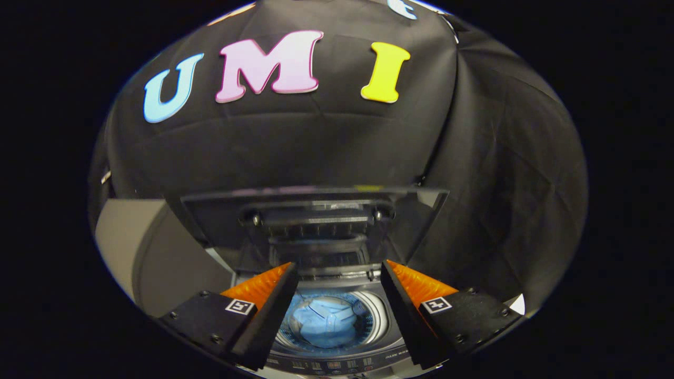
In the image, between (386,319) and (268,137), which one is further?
(268,137)

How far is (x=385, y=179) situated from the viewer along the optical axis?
2.544ft

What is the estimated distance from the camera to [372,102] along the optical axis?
526 millimetres

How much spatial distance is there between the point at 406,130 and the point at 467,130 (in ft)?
0.911

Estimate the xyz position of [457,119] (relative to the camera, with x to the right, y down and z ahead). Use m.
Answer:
(0.506, -0.380, 0.545)

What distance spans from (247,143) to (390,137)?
21.54 inches

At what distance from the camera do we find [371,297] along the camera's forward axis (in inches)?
13.92

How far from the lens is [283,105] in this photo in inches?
18.55

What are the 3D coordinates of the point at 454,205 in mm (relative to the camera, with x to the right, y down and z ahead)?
(515, 44, 664)

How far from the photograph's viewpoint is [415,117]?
1.928ft

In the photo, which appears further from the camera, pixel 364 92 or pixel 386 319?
pixel 364 92

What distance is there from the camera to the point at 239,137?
50.3 cm

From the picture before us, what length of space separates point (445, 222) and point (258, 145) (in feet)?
2.925

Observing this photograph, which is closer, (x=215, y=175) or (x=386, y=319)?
(x=386, y=319)

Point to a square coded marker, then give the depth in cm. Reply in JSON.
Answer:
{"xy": [239, 306], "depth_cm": 5.9}

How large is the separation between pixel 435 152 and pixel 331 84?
576mm

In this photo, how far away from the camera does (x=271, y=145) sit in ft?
1.835

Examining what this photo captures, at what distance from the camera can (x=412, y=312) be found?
0.215ft

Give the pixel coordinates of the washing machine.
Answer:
[337, 363]
